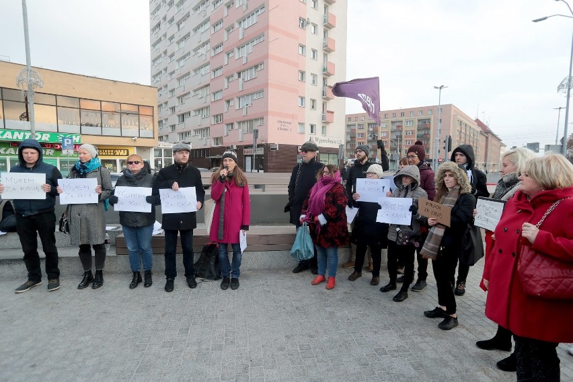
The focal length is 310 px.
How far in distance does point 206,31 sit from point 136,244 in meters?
47.5

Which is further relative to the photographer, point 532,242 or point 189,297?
point 189,297

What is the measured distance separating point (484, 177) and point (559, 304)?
3081 mm

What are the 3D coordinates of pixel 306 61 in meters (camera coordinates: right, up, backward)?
(2.35, 15.34, -36.72)

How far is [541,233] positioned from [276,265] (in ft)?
13.6

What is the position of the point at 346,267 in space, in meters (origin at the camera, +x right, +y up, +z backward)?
(1.10, -1.40, -5.68)

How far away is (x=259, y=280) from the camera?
4977 millimetres

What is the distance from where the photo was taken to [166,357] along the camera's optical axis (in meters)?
2.94

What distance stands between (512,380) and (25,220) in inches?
234

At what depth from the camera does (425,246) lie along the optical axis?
3693 mm

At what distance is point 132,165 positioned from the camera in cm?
464

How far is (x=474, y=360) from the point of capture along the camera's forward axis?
9.72 feet

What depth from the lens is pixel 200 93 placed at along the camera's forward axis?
4697cm

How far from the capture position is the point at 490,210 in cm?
317

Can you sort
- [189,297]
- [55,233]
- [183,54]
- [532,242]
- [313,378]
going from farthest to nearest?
1. [183,54]
2. [55,233]
3. [189,297]
4. [313,378]
5. [532,242]

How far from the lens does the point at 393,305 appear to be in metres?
4.14

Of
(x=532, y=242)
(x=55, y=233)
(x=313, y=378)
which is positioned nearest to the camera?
(x=532, y=242)

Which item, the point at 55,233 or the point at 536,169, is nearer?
the point at 536,169

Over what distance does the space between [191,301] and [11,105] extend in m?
32.2

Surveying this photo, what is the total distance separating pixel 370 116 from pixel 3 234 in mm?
8117

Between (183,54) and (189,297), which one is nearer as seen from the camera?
(189,297)

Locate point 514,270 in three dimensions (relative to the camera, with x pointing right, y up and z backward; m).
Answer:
(1.62, -0.56, -2.21)

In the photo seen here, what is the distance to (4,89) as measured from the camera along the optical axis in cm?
2542
